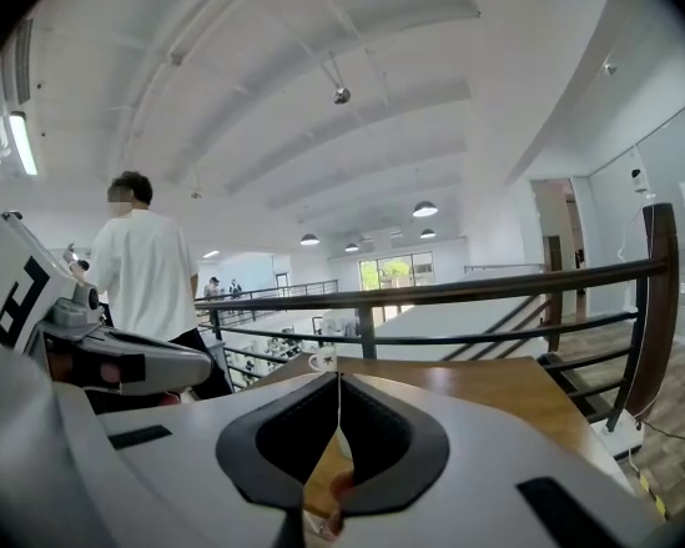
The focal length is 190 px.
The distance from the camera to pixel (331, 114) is 2.419 m.
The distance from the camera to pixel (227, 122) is 2.099 m.
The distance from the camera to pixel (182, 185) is 2.839 m.
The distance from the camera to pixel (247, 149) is 2.711 m.
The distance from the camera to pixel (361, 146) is 3.158 m.
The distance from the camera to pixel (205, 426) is 0.047 m.
